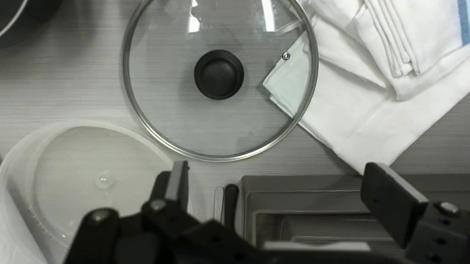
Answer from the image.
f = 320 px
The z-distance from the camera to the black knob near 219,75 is 0.367 meters.
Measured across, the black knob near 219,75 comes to 0.059 meters.
